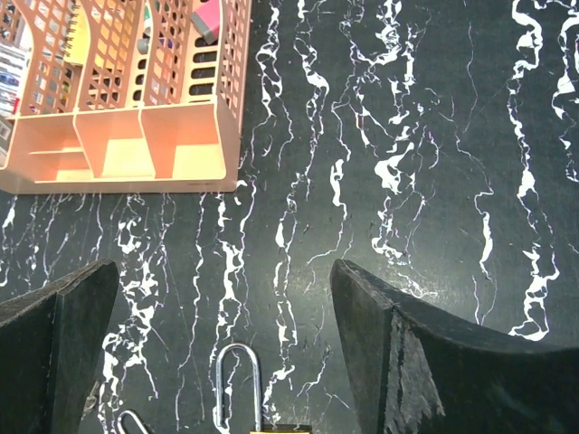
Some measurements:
> How far ahead of the fingertips, in the direction they point, is the padlock at <229, 347> in centimetres? No need to be exact. Use a full sentence.
The gripper's remaining advance to be level with the padlock at <229, 347> is 8 centimeters.
